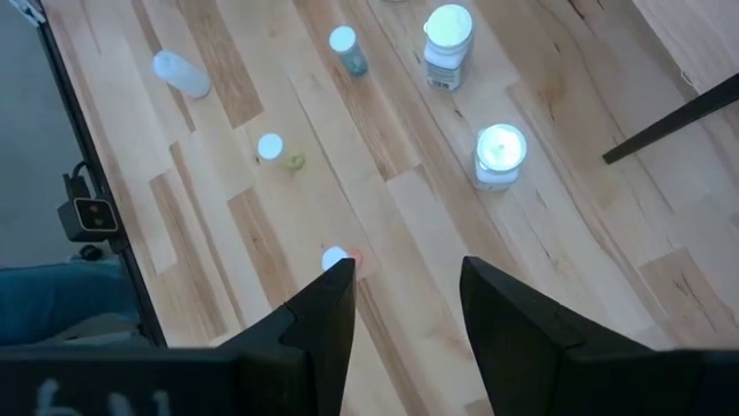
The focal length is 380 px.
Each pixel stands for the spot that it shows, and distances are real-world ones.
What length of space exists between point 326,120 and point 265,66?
108 millimetres

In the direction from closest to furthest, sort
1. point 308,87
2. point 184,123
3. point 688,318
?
1. point 688,318
2. point 308,87
3. point 184,123

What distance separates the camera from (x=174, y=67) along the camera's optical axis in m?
0.41

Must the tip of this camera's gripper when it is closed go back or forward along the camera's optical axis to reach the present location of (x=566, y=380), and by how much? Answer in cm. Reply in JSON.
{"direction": "back", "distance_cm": 5.1}

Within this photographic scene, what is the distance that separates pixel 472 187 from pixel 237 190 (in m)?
0.27

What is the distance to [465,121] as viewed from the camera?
0.39 m

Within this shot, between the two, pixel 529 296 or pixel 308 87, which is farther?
pixel 308 87

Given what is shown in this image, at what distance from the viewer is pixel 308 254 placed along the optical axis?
1.371ft

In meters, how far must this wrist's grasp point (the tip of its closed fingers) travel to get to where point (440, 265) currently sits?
0.29

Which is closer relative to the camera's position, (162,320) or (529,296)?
(529,296)

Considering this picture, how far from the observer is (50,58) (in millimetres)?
524

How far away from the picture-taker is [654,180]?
0.35 m

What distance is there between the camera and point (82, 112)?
503 mm

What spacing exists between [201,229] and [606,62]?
0.48 m

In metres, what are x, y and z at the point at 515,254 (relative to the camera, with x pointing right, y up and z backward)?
(0.140, -0.043, -0.373)

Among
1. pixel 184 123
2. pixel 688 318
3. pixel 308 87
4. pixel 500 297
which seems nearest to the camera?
pixel 500 297

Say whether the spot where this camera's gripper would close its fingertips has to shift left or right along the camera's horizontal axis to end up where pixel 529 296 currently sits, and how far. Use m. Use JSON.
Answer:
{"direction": "right", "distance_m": 0.022}

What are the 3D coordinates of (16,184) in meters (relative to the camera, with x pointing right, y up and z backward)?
(-1.390, 0.107, -1.434)

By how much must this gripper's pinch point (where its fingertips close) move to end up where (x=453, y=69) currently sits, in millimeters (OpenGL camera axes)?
(62, 151, -240)

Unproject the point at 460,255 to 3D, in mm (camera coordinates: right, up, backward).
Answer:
(87, -45, -384)

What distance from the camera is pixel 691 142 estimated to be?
34.8cm

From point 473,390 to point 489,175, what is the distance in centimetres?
21.5

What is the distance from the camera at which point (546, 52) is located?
15.06 inches

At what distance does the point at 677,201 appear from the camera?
0.35 m

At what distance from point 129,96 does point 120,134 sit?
5.2 centimetres

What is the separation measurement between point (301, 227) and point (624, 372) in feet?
1.29

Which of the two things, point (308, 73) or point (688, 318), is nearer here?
point (688, 318)
